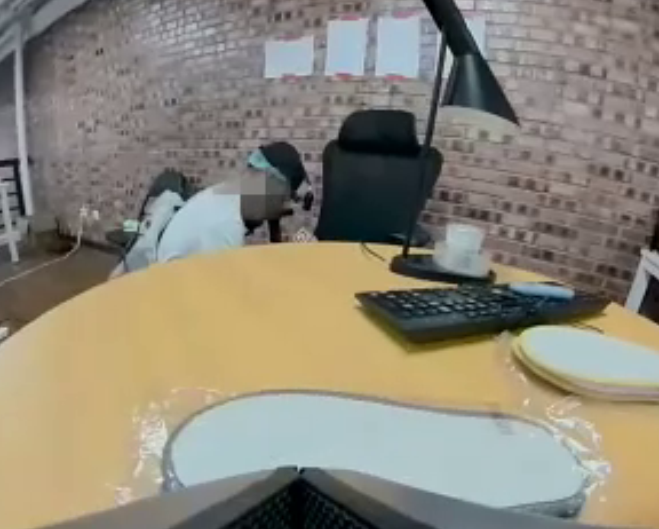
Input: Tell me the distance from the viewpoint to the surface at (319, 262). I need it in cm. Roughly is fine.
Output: 65 cm
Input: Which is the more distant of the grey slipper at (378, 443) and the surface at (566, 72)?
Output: the surface at (566, 72)
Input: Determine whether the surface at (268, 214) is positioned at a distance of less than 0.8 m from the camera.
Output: no
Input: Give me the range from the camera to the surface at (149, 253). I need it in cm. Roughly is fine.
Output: 118 cm
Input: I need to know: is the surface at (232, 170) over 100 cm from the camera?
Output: yes
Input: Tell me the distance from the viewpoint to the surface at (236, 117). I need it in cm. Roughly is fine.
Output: 204 cm
